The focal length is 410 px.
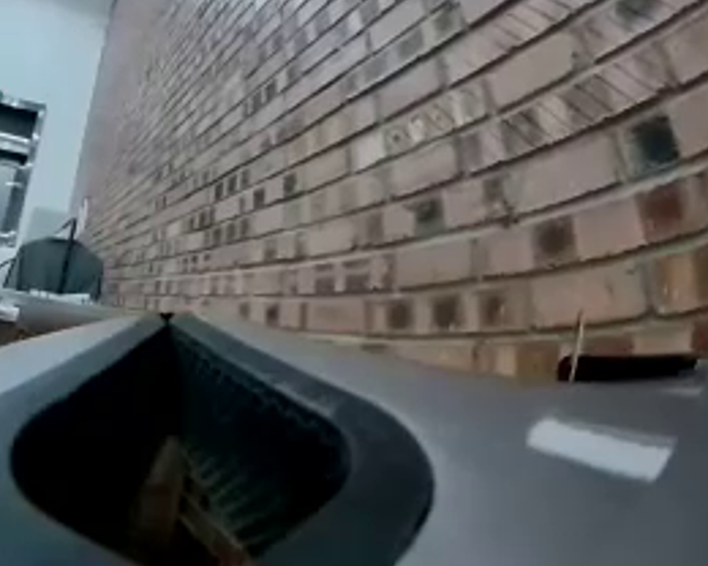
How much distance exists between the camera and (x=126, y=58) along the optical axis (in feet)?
7.514

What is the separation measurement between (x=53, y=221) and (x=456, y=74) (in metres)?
3.887

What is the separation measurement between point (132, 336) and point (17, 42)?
5115 mm

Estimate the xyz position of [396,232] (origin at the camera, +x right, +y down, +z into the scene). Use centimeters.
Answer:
(5.9, -6.8, 61.3)

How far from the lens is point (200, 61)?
119.5cm

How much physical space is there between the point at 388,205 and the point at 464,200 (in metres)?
0.123

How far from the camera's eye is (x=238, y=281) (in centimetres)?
91.1

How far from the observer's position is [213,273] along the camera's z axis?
1.000 meters

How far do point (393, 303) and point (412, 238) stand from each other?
0.090 metres

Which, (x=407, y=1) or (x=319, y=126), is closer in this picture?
(x=407, y=1)

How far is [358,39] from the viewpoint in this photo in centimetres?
66.2

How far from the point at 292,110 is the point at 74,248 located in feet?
5.182

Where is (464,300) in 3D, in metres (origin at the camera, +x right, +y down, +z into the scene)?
(0.128, 0.023, 0.537)

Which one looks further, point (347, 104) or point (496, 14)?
point (347, 104)

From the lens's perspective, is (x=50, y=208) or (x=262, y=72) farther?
(x=50, y=208)

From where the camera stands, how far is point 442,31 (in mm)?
541

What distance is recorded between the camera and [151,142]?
1.538 metres

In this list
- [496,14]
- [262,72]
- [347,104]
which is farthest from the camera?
[262,72]

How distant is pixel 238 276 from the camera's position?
2.997ft

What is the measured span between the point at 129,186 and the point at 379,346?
1.601 m

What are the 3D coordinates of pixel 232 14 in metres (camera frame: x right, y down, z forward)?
(-0.310, -0.796, 1.035)

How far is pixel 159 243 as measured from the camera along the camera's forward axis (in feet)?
4.302

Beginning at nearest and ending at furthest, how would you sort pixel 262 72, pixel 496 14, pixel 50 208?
pixel 496 14
pixel 262 72
pixel 50 208
